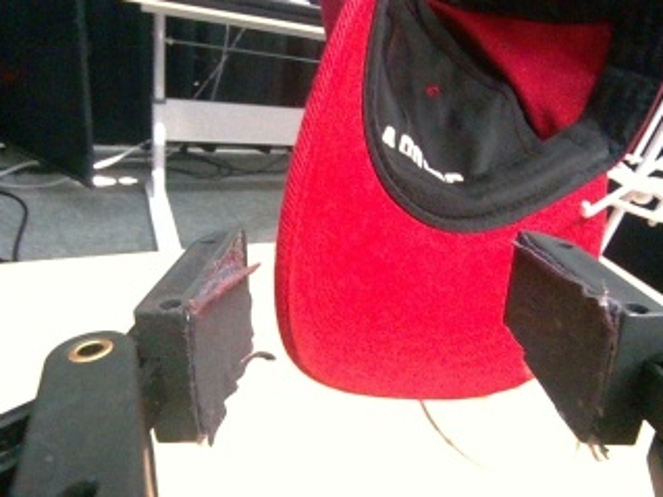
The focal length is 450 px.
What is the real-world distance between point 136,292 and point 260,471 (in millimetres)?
192

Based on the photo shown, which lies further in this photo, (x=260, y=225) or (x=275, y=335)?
(x=260, y=225)

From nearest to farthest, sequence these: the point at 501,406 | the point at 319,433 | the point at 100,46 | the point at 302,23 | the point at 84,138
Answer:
1. the point at 319,433
2. the point at 501,406
3. the point at 302,23
4. the point at 84,138
5. the point at 100,46

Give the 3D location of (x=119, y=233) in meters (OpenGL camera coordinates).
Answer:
(-0.660, 0.045, -1.412)

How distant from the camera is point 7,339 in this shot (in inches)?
12.64

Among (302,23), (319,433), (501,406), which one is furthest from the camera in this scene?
(302,23)

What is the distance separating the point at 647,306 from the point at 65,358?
8.9 centimetres

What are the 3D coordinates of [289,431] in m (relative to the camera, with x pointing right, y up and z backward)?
(-0.028, -0.124, -0.307)

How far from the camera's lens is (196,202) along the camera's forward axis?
5.482 feet

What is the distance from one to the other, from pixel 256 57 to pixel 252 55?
0.053ft

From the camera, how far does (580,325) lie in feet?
0.256

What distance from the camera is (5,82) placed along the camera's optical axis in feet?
4.618

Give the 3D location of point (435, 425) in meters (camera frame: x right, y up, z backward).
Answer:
(0.078, -0.132, -0.335)

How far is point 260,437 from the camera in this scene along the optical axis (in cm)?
29.8

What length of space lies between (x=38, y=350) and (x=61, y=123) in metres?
1.285

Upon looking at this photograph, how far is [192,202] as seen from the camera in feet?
5.465

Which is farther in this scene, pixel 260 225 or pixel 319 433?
pixel 260 225

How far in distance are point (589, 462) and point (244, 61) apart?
5.278 feet

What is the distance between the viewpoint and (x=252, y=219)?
5.460 feet

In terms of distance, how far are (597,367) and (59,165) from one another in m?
1.681

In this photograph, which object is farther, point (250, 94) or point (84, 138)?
point (250, 94)

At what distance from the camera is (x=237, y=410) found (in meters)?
0.312

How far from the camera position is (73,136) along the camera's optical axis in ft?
4.453
